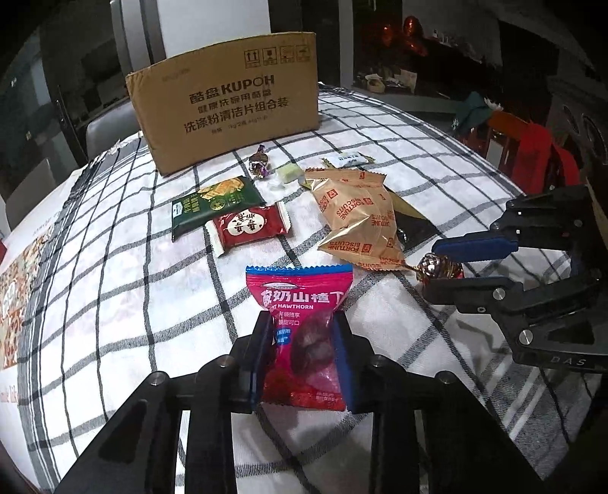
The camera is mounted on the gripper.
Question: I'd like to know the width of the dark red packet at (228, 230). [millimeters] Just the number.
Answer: 25

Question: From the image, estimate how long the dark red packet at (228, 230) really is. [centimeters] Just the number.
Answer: 6.4

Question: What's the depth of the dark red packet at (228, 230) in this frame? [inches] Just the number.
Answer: 6.4

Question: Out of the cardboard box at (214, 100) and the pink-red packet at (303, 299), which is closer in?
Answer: pink-red packet

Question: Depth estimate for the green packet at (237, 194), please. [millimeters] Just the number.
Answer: 201

